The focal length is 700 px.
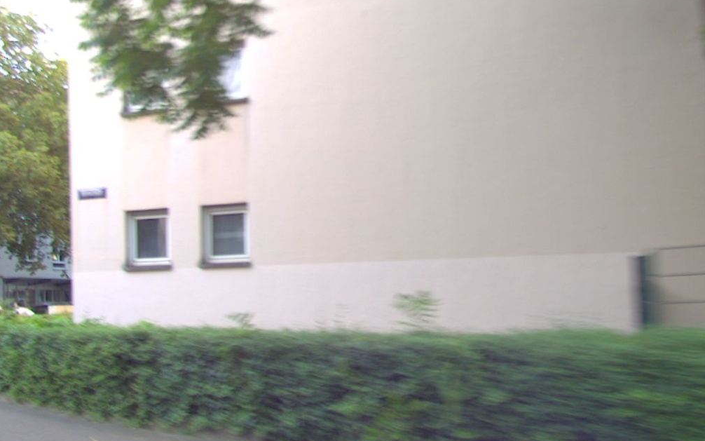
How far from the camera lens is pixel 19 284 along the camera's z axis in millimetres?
49289

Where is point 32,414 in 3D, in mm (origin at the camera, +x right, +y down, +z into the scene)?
(-4184, 2456, 9044)

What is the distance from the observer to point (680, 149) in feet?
32.3

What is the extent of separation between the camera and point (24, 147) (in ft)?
87.2

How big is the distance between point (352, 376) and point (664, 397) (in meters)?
2.52

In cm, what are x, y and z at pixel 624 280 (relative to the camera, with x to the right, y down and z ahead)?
(390, 83, 989)

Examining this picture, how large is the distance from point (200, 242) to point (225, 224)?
0.72 meters

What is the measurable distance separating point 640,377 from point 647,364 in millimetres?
88

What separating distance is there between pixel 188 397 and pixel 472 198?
547cm

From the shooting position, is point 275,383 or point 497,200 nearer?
point 275,383

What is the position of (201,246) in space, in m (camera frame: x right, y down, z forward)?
(-2.64, 0.45, 12.38)

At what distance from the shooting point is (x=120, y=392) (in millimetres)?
8159

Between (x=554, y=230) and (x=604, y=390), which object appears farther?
(x=554, y=230)

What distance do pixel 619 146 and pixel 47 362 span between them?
8.47m

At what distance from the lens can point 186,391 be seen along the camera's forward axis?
23.8 ft

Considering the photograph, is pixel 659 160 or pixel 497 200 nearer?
pixel 659 160

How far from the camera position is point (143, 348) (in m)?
8.03

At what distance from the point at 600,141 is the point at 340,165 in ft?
13.3

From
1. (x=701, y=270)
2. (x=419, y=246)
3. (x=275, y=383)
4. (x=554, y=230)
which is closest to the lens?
(x=275, y=383)

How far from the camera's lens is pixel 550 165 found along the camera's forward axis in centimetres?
1040

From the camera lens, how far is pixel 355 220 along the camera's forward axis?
1140 cm

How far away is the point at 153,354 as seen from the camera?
780 cm

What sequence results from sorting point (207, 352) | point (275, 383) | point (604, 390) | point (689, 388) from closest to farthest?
1. point (689, 388)
2. point (604, 390)
3. point (275, 383)
4. point (207, 352)
